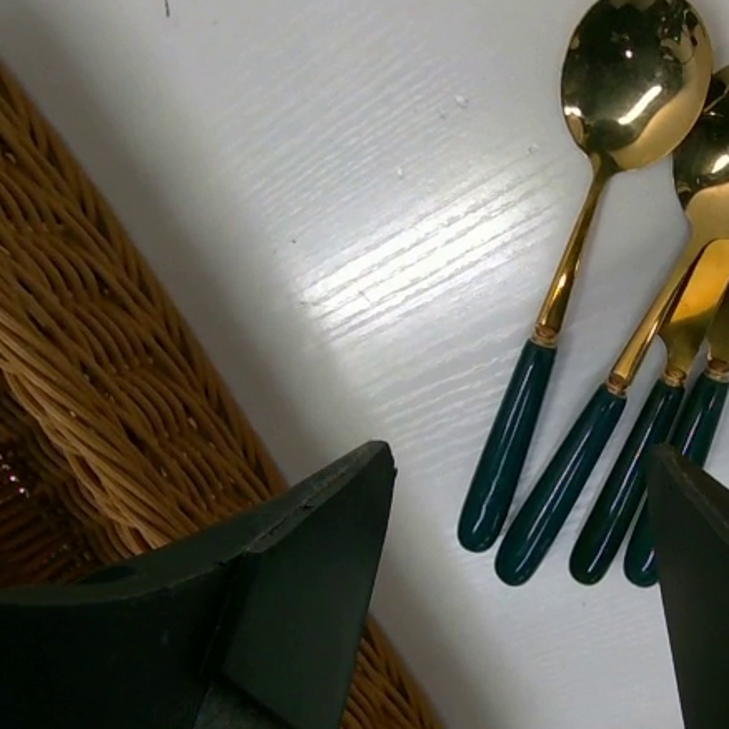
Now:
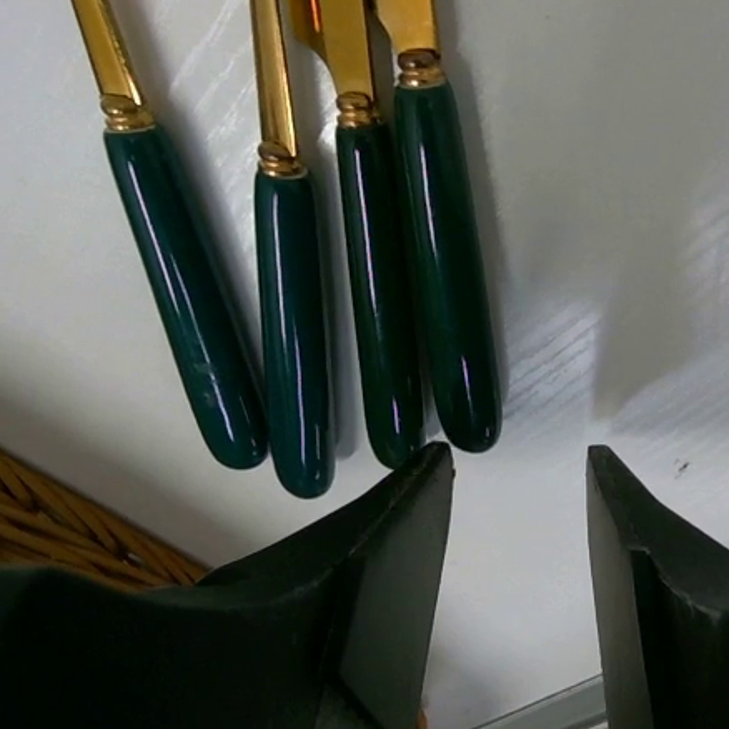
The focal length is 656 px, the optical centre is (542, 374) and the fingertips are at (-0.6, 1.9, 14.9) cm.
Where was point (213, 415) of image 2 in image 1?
[476, 509]
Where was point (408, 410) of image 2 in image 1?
[606, 556]
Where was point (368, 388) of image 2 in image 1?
[589, 530]
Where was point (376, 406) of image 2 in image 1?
[589, 542]
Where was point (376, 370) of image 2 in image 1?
[598, 522]
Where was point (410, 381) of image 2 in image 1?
[616, 535]
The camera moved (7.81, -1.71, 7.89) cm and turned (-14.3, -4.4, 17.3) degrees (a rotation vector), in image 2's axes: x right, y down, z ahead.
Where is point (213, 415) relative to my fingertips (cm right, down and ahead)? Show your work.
Same point in image 1: (476, 509)
Lens distortion: small
Without the rotation = (476, 509) rotated by (14.3, 4.4, -17.3) degrees = (545, 351)
Parallax in x = 545 − 213 = 332 px
Pixels from centre = 545 − 542 = 3 px
Depth = (focal length × move right − pixels from centre × move ahead) ÷ parallax = (656 × 7.81 − 3 × 7.89) ÷ 332 = (5123.36 − 23.67) ÷ 332 = 5099.69 ÷ 332 = 15.4 cm
Right of the camera = (x − centre x) × depth ÷ focal length = (213 − 542) × 15.4 ÷ 656 = -7.7 cm
Down from the camera = (y − centre y) × depth ÷ focal length = (415 − 374) × 15.4 ÷ 656 = 1.0 cm
Offset = (right, down, depth) − fingertips = (-7.7, 1.0, 15.4) − (-0.6, 1.9, 14.9) = (-7.1, -0.9, 0.5) cm
Between the fingers? no
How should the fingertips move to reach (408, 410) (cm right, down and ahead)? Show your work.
Same point in image 1: (606, 556)
Lens distortion: small
Without the rotation = (606, 556) rotated by (14.3, 4.4, -17.3) degrees = (680, 357)
Parallax in x = 680 − 408 = 272 px
Pixels from centre = 680 − 542 = 138 px
Depth = (focal length × move right − pixels from centre × move ahead) ÷ parallax = (656 × 7.81 − 138 × 7.89) ÷ 272 = (5123.36 − 1088.82) ÷ 272 = 4034.54 ÷ 272 = 14.8 cm
Right of the camera = (x − centre x) × depth ÷ focal length = (408 − 542) × 14.8 ÷ 656 = -3.0 cm
Down from the camera = (y − centre y) × depth ÷ focal length = (410 − 374) × 14.8 ÷ 656 = 0.8 cm
Offset = (right, down, depth) − fingertips = (-3.0, 0.8, 14.8) − (-0.6, 1.9, 14.9) = (-2.4, -1.1, -0.1) cm
Between the fingers? maybe
